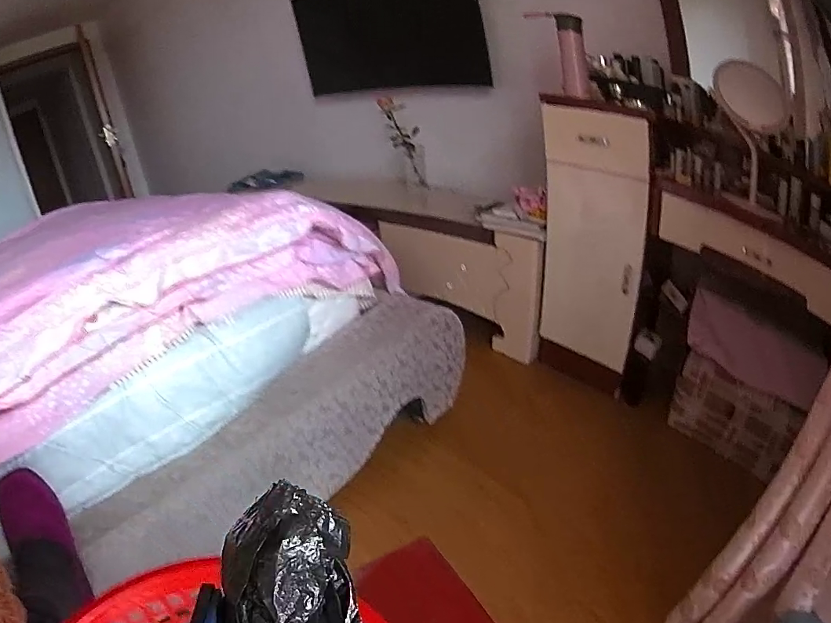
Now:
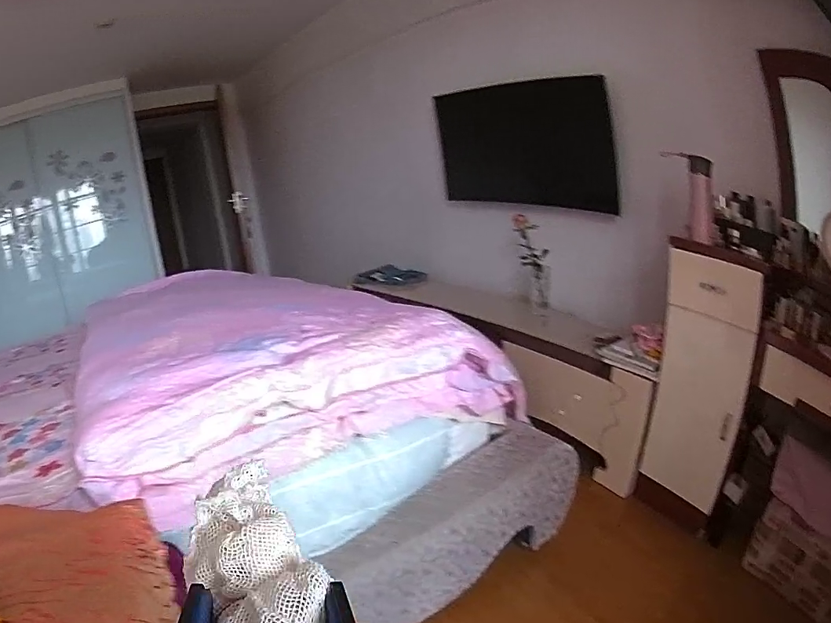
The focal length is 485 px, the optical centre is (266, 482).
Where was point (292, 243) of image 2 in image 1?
[169, 167]
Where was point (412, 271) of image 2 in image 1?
[286, 172]
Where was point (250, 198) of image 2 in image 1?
[122, 129]
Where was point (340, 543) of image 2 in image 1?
[203, 439]
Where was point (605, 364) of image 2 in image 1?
[487, 230]
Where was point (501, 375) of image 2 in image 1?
[360, 245]
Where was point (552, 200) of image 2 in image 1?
[421, 81]
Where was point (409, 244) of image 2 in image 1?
[282, 147]
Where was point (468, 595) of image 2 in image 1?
[362, 478]
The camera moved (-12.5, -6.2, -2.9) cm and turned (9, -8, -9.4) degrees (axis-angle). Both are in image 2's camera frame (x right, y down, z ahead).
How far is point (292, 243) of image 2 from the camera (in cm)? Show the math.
Match in image 1: (169, 167)
Lens distortion: too large to triangulate
Depth by eye ~ 352.9 cm
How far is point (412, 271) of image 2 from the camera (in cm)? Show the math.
Match in image 1: (286, 172)
Lens distortion: too large to triangulate
Depth by eye ~ 228.5 cm
